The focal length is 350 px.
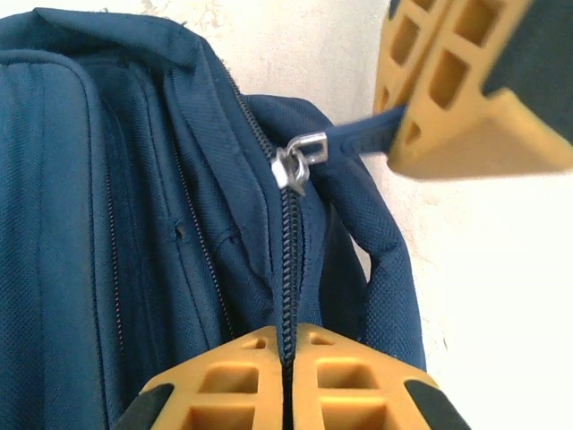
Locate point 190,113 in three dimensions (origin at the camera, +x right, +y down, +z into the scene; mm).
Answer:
(-31, -34, 116)

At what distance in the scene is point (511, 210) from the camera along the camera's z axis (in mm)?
170

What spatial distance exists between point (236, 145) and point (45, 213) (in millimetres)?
65

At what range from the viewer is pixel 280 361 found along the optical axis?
0.072 metres

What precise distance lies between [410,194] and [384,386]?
0.134 meters

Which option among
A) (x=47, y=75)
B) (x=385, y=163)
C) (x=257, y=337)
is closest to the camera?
(x=257, y=337)

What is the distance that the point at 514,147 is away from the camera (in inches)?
2.37

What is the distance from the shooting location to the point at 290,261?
8.5cm

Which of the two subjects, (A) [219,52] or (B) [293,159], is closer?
(B) [293,159]

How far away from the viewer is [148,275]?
0.392 feet

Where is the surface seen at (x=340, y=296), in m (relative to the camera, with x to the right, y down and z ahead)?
(0.020, 0.029, 0.124)

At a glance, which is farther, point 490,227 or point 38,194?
point 490,227

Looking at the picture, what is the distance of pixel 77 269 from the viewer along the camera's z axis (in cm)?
10.4

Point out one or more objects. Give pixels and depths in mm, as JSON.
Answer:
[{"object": "dark zipper track", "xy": [288, 269], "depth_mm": 84}]

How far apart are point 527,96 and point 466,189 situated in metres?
0.138

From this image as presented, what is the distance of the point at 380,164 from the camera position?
19.0 cm

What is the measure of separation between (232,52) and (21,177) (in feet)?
0.550

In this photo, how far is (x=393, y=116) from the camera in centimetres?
8.0
